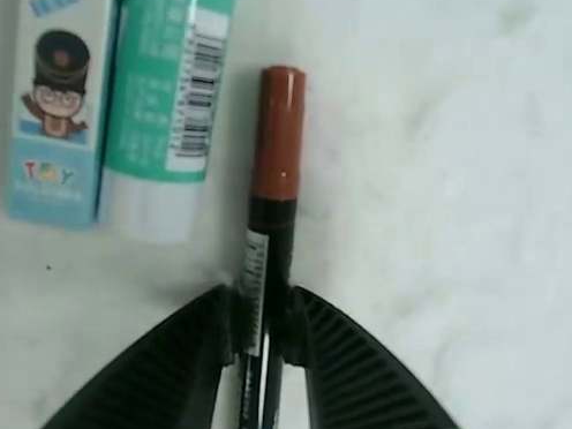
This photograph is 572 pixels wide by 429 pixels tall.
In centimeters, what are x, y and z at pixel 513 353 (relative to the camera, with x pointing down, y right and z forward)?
(3.6, 6.0, 13.7)

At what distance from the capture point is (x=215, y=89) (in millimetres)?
97

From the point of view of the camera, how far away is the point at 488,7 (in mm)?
113

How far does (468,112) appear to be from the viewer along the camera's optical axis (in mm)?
119

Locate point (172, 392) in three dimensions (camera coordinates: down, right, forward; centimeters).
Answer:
(3.2, -2.1, 9.4)

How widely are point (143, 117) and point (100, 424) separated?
0.174 ft

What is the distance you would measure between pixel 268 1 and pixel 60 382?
0.341ft

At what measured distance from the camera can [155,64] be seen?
0.294ft

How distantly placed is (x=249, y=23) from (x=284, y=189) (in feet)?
0.119

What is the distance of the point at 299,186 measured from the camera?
0.392 feet

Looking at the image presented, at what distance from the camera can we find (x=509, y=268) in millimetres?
130

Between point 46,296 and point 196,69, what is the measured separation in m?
0.070

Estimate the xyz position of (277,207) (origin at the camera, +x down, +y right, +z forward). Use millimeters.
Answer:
(-2, -2, 117)

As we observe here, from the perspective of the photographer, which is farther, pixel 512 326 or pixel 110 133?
pixel 512 326

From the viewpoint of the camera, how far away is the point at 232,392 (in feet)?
0.440

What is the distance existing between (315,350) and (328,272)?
0.027 meters

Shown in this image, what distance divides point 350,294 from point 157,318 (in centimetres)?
4.9

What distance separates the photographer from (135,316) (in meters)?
0.128

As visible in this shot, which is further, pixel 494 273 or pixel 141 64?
pixel 494 273

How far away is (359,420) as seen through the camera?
3.46 inches

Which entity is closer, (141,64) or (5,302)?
(141,64)
